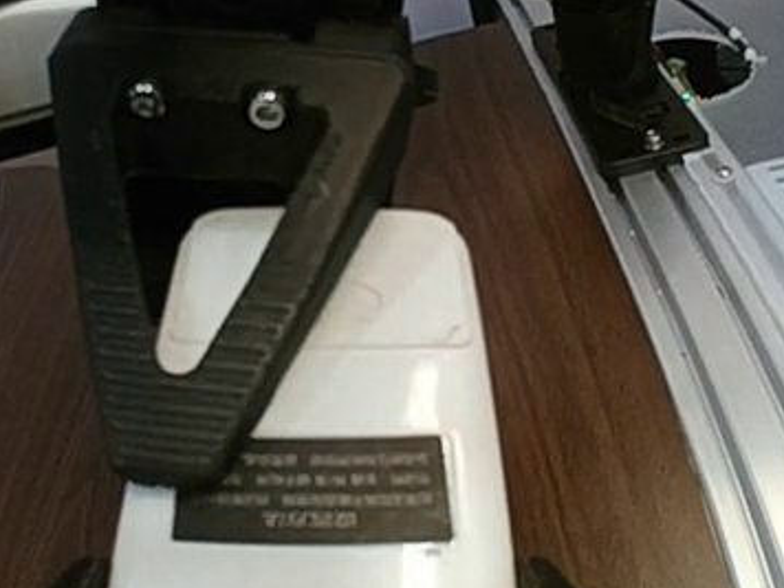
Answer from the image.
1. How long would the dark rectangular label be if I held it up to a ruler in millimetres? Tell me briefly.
Roughly 33 mm.
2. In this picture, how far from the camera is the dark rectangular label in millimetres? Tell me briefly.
The depth is 94 mm.
